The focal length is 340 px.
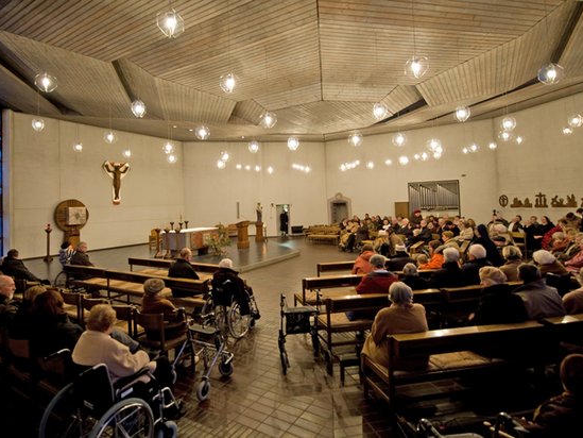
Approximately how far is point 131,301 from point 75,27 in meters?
5.04

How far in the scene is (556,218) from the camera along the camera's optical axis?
13296 millimetres

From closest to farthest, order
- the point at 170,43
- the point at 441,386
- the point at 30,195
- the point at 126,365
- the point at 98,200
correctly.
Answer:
the point at 126,365
the point at 441,386
the point at 170,43
the point at 30,195
the point at 98,200

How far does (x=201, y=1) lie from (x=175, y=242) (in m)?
6.71

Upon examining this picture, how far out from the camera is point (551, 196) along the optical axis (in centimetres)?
1341

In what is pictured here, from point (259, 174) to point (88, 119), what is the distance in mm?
9135

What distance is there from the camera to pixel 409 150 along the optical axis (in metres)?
17.4

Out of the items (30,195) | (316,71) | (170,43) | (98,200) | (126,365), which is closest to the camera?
(126,365)

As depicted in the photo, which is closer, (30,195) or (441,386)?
(441,386)

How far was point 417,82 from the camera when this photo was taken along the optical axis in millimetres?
9850

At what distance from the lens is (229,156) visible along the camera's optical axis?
17.9 meters

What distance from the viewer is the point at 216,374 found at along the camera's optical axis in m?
3.34

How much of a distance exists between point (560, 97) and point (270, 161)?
1192 cm

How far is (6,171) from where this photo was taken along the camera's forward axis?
379 inches

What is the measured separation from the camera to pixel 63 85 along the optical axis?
8.05 meters

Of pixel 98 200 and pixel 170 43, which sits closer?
pixel 170 43

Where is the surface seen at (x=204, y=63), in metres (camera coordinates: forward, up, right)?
(7.51, 3.53, -2.02)

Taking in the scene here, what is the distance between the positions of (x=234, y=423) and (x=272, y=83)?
27.1 feet

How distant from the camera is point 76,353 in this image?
2.02 metres

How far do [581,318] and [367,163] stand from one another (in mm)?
16017

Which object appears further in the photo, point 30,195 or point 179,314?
point 30,195

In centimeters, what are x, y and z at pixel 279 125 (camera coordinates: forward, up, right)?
(1397, 381, -59)

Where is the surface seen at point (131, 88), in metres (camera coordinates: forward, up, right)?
(9.29, 3.77, -4.68)
